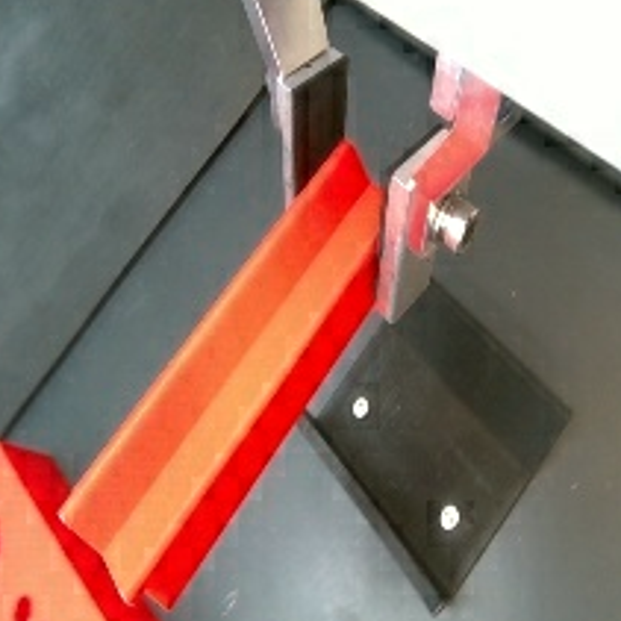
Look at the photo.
Estimate the camera's range to point 504,537. I need it in mm. Roughly is fine. -> 262 mm
Report the depth value at point 133,183. I need it in mm. Roughly is fine. -> 408 mm
Who's farther from the camera here, point 469,10 or point 10,460? -> point 10,460
Depth to point 593,83, please. I need it in mm. Roughly is fine. -> 65 mm
How far from the camera would you say point 513,1 is in mm? Roughly is fine. -> 70 mm
How far away does point 125,128 sit from the point where this was shot in mm? Roughly is fine. -> 399 mm
